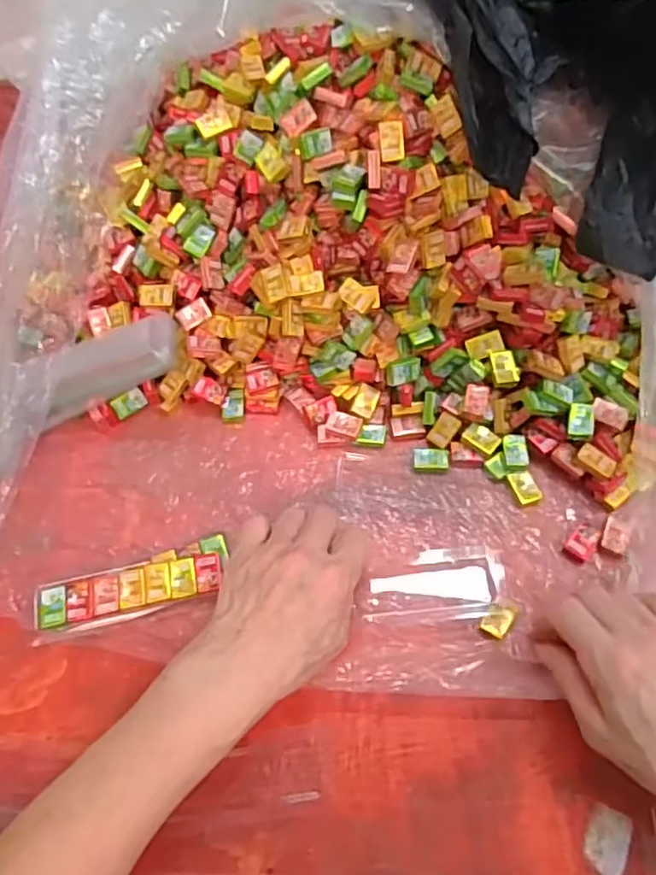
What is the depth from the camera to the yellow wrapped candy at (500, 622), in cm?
40.5
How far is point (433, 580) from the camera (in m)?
0.41
